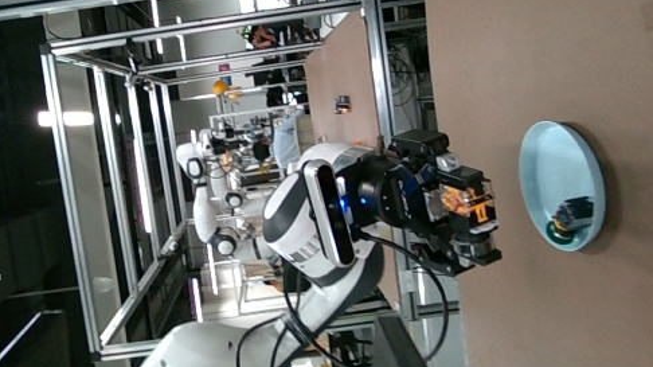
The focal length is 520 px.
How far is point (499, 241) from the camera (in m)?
1.009
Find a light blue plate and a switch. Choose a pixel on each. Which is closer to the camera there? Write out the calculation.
Light blue plate: at (563, 166), depth ~ 73.8 cm
Switch: at (473, 206), depth ~ 48.3 cm
Depths: 48.3 < 73.8
Closer to the camera: switch
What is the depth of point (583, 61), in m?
0.670
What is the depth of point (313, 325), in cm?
67.4
